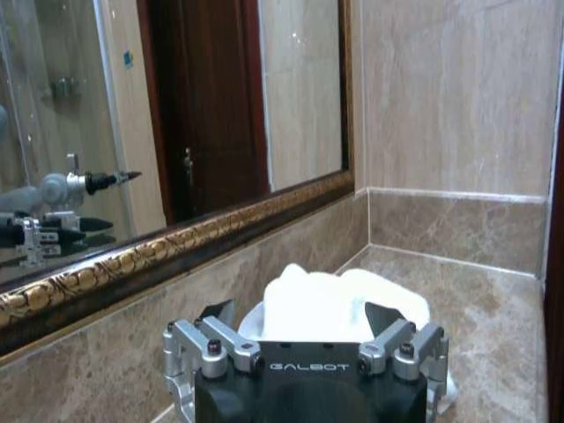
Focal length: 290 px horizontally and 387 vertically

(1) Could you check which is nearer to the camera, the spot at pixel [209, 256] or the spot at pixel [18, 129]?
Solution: The spot at pixel [209, 256]
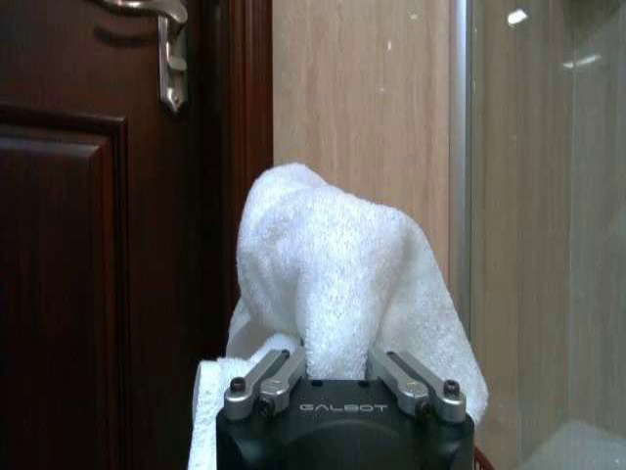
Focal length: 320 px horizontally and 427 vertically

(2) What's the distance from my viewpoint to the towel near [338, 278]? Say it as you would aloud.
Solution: Seven inches
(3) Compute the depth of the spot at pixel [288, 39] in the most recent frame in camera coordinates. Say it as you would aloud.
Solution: Twenty-one inches
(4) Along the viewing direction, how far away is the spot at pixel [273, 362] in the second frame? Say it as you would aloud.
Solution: Six inches
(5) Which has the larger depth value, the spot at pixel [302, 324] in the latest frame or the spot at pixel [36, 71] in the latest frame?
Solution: The spot at pixel [36, 71] in the latest frame
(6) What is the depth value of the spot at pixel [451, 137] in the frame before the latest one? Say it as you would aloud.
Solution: Twenty-six inches
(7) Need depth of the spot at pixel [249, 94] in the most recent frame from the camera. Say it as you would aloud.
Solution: Nineteen inches
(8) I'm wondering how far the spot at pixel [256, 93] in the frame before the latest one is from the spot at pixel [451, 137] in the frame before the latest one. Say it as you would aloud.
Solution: Twenty-four inches
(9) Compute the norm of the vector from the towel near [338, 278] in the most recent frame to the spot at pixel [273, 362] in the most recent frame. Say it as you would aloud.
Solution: Two inches
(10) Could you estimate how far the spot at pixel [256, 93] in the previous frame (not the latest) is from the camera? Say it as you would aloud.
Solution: Thirty-nine inches
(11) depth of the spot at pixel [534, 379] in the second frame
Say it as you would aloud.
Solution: Twenty-six inches
